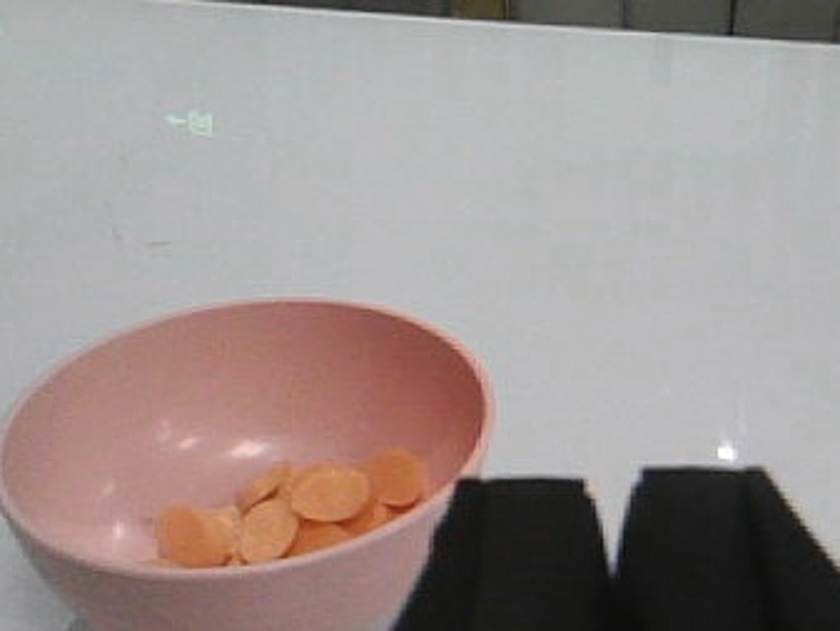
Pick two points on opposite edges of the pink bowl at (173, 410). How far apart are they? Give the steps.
Physical span ≈ 12.4 cm
Edges: (23, 544), (493, 410)
Span in the image = sqrt((493 - 23)^2 + (544 - 410)^2) = 489 px
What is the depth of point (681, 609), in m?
0.097
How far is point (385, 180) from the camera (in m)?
0.639
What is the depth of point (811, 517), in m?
0.400
